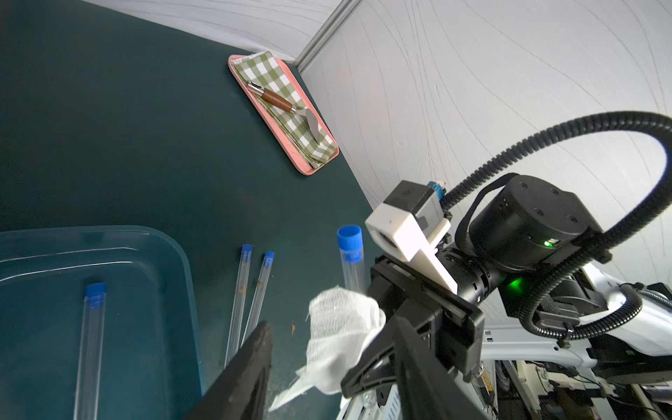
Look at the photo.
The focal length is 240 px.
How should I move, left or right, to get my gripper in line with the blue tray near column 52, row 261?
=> Left, judging by the image.
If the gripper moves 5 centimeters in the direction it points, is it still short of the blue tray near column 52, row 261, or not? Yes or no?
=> yes
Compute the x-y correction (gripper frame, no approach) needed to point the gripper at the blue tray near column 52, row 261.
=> You'd move 26.3 centimeters to the left and 5.9 centimeters down.
